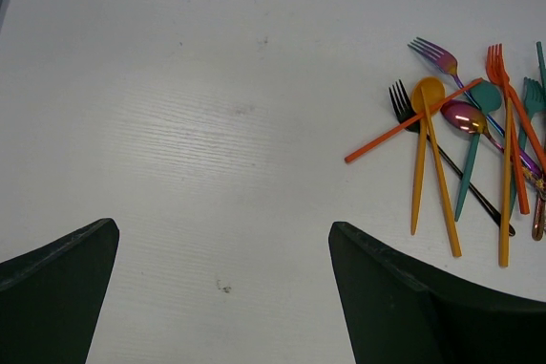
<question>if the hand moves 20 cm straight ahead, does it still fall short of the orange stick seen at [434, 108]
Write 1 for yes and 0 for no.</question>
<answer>1</answer>
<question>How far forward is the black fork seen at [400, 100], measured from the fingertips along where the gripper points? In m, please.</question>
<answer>~0.254 m</answer>
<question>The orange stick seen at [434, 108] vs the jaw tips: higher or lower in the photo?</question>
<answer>Higher</answer>
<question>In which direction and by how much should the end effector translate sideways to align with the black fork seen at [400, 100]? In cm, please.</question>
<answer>18.7 cm to the right</answer>
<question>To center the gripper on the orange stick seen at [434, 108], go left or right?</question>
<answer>Right</answer>
